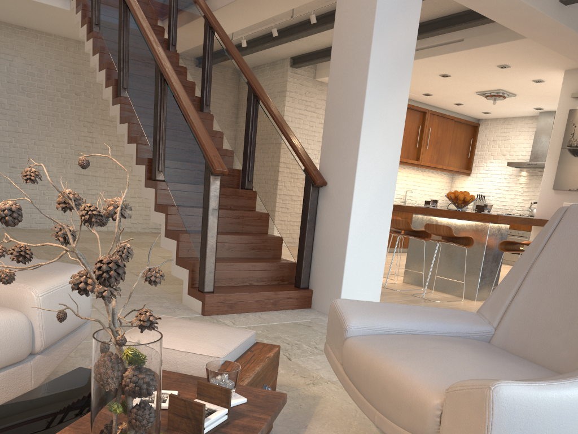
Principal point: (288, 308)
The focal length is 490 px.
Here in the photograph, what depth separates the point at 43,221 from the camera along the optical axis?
7.78 meters

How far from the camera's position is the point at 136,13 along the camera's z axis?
437 centimetres

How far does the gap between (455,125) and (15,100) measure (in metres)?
7.93

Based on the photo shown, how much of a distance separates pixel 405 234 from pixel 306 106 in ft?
13.1

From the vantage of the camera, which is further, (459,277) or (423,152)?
(423,152)

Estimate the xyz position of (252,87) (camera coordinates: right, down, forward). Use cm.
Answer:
(-33, -203, 452)

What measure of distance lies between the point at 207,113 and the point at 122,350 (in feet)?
16.5

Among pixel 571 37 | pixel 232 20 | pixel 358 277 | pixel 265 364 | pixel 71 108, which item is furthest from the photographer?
pixel 71 108

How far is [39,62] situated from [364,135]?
19.9 ft

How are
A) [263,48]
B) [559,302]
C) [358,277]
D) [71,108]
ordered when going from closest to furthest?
[559,302] < [358,277] < [263,48] < [71,108]

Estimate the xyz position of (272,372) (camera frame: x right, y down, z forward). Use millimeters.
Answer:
(-60, 235, 1831)

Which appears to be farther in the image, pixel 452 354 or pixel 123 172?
pixel 123 172

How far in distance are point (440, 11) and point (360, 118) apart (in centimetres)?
291

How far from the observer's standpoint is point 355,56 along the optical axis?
141 inches

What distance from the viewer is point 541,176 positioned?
30.7 ft

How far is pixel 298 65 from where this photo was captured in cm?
780

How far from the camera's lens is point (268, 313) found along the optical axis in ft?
12.6

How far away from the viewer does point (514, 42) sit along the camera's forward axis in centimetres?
552

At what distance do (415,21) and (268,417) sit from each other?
11.6 feet

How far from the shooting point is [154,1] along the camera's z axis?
6319 mm

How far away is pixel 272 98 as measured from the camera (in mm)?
8307

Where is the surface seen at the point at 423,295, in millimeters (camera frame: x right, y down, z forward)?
(1398, -135, 5111)

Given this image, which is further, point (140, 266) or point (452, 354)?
point (140, 266)
